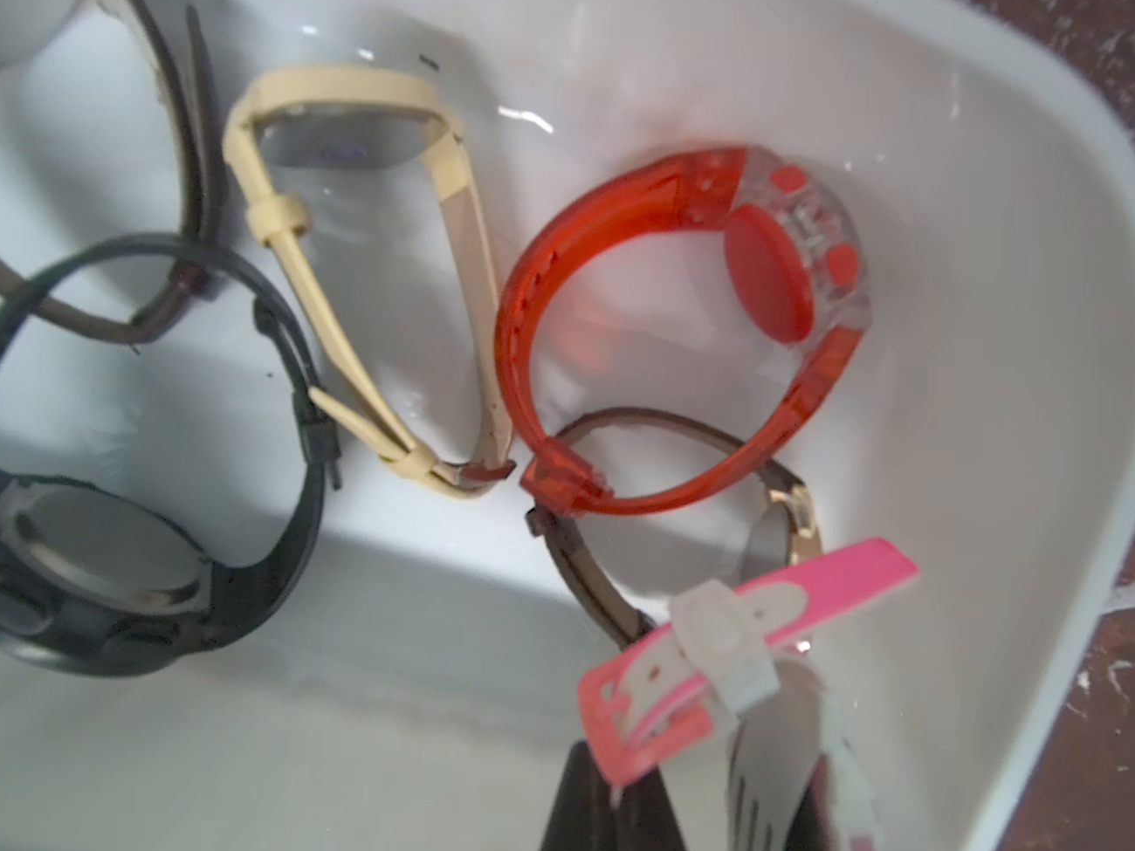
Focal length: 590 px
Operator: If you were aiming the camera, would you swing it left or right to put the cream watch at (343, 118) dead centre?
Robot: Left.
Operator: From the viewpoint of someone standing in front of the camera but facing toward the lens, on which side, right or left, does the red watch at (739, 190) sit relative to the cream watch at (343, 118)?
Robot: Left.
